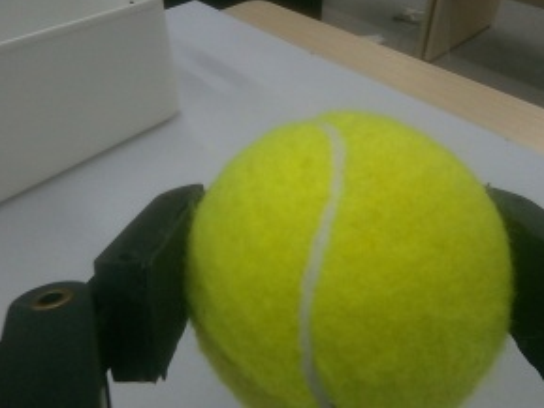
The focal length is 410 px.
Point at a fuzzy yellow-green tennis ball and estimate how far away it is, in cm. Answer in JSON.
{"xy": [349, 266], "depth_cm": 6.4}
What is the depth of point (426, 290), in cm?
6.5
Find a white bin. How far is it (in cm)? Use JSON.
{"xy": [38, 74], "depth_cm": 23.2}
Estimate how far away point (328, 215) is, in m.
0.067
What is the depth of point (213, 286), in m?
0.073
